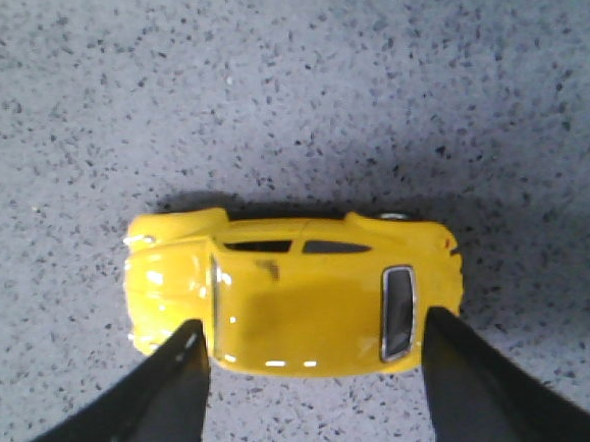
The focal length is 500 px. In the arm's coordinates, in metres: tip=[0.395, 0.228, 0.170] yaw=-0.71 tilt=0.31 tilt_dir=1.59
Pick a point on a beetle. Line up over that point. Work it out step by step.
Beetle: pixel (295, 292)
Where the gripper would land: (335, 326)
Error right in the picture ≈ -0.011 m
Error up in the picture ≈ 0.009 m
Picture right, in the arm's axes = (cos(yaw), sin(yaw)) = (cos(-0.71), sin(-0.71)) = (0.758, -0.652)
Picture up, in the arm's axes = (-sin(yaw), cos(yaw)) = (0.652, 0.758)
Move = error right × picture right + error up × picture up = -0.011 × (0.758, -0.652) + 0.009 × (0.652, 0.758) = (-0.002, 0.014) m
New position = tip + move = (0.395, 0.228) + (-0.002, 0.014) = (0.393, 0.242) m
Length of the move = √((-0.002)² + 0.014²) = 0.014 m
Lined up before moving (within 0.02 m)? 0.014 < 0.02, so yes
